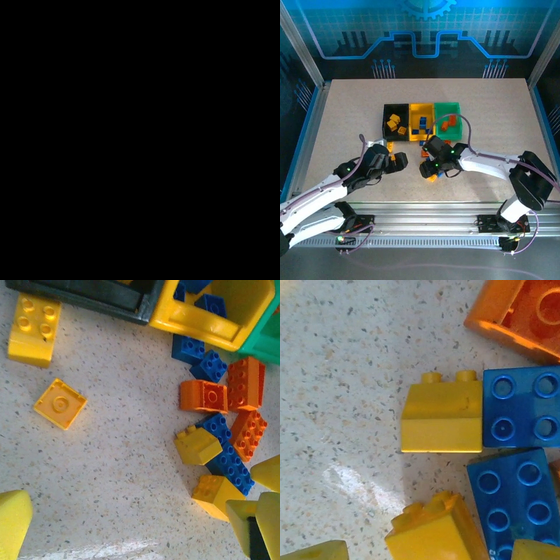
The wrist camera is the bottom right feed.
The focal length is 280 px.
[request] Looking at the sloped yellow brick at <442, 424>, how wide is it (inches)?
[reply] 1.2 in
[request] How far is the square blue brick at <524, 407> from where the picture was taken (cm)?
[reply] 10.7 cm
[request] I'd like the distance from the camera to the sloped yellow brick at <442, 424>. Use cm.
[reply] 10.4 cm
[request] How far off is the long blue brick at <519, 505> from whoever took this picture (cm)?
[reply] 11.1 cm
